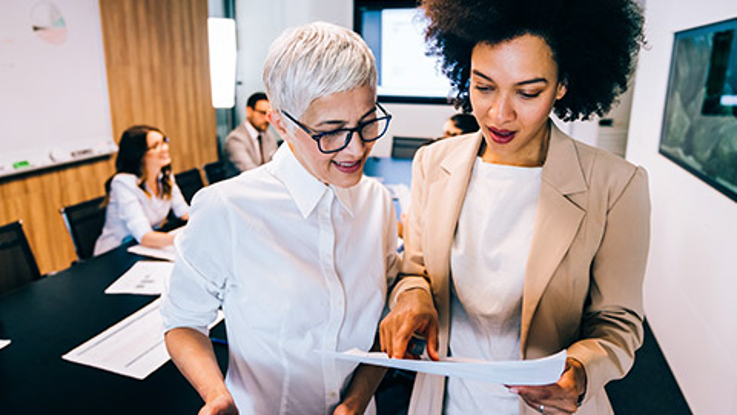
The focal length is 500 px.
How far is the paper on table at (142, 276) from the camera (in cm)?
218.8
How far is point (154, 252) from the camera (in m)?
2.568
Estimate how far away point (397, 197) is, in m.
3.374
